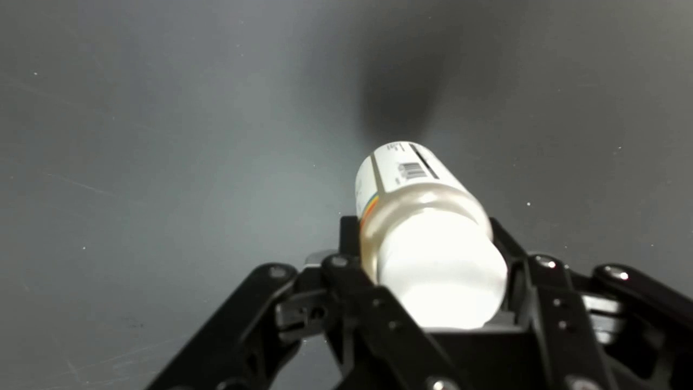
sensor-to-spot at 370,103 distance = 27.4 centimeters
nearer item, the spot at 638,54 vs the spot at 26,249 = the spot at 638,54
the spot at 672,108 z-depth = 28.4 centimeters
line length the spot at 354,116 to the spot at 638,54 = 19.5 centimeters
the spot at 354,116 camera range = 27.7 centimeters
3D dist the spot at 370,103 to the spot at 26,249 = 28.9 centimeters
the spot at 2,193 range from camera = 29.1 centimeters
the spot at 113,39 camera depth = 25.2 centimeters
